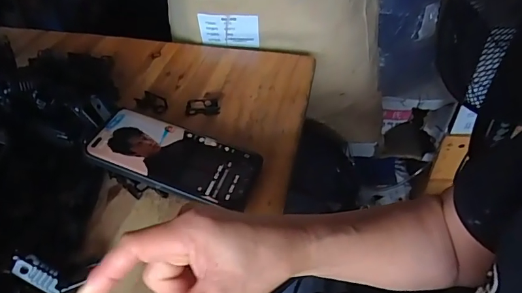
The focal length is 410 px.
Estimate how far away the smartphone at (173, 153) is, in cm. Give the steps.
Opposite edges: (97, 133), (253, 187)
Actual size across the line of sight ≈ 16.2 cm
Size in pixels = √((253 − 97)² + (187 − 133)²) = 165 px
Depth = focal length × actual size / size in pixels = 410 × 16.2 / 165 = 40.3 cm
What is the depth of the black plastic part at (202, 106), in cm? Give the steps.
Opposite edges: (185, 107), (220, 107)
Actual size across the line of sight ≈ 4.2 cm
Size in pixels = 220 − 185 = 35 px
Depth = focal length × actual size / size in pixels = 410 × 4.2 / 35 = 49.2 cm
